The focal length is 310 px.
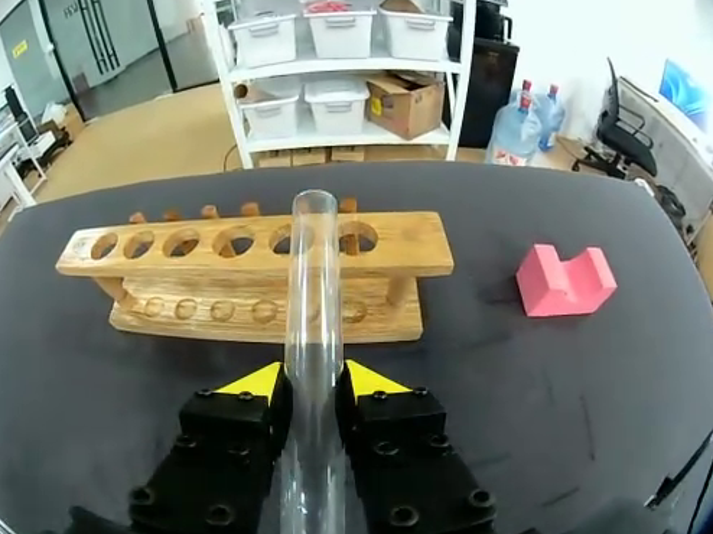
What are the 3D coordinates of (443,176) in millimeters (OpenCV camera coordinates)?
(96, -96, 312)

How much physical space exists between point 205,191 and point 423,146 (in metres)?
1.640

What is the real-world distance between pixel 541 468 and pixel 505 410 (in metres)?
0.055

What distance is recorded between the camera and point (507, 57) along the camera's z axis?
120.5 centimetres

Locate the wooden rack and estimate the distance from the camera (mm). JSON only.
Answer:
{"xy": [259, 272], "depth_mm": 135}

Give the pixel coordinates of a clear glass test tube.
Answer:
(312, 352)

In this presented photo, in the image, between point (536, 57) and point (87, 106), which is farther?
point (87, 106)

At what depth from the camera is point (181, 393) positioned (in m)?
0.170

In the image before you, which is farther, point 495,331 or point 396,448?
point 495,331

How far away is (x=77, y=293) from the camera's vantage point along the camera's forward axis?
207 mm

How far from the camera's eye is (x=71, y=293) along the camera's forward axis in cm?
20.6

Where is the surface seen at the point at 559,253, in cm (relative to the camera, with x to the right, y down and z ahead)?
(20.1, -1.1, 25.3)

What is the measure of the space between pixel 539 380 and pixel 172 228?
25.9cm

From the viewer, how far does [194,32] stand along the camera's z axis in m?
2.058

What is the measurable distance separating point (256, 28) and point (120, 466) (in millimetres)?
1418

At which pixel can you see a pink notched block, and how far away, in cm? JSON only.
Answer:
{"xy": [563, 280], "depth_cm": 18.6}

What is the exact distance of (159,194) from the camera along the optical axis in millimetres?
293

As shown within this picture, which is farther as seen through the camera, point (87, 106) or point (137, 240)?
point (87, 106)

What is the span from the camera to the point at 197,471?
0.175ft

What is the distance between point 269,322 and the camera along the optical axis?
191 mm
